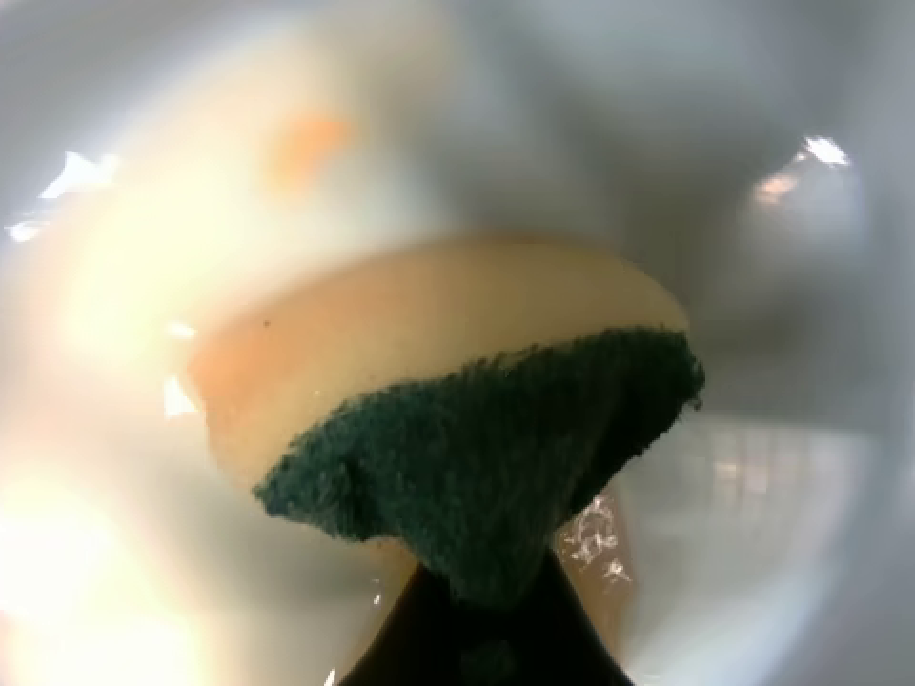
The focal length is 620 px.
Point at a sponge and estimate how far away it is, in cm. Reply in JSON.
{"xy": [447, 387], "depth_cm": 8.0}
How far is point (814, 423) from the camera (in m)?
0.11
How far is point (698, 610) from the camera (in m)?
0.12
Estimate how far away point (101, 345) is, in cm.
7.9
